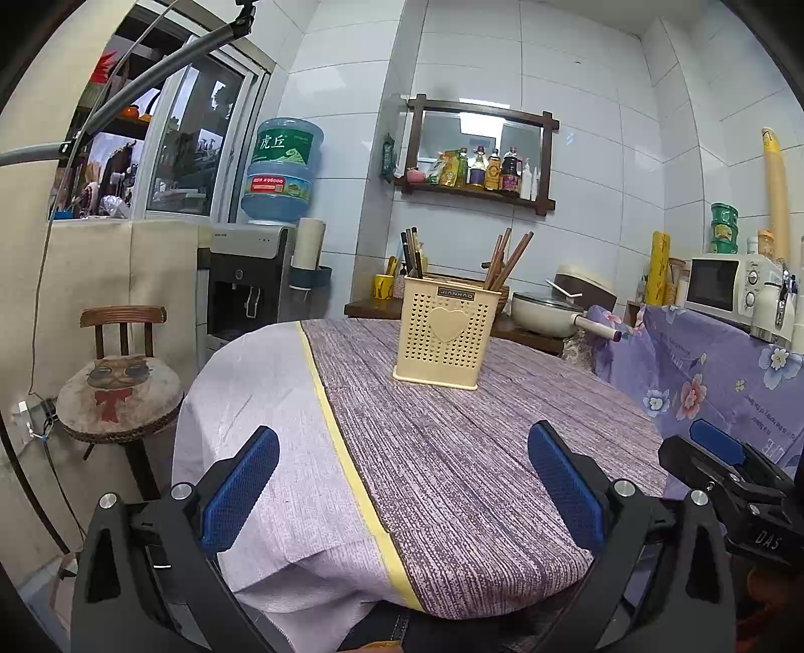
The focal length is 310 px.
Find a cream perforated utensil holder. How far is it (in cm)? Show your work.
Position in the image: (447, 318)
Endpoints: (401, 326), (488, 338)
Size in the image = √((488 - 401)² + (338 - 326)²) = 88 px
Real size ≈ 13.0 cm
Depth = focal length × real size / size in the image = 310 × 13.0 / 88 = 45.8 cm
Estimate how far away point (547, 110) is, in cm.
114.5
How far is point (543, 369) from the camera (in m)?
0.622
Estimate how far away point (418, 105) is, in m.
1.244
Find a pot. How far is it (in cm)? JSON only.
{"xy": [548, 316], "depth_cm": 95.1}
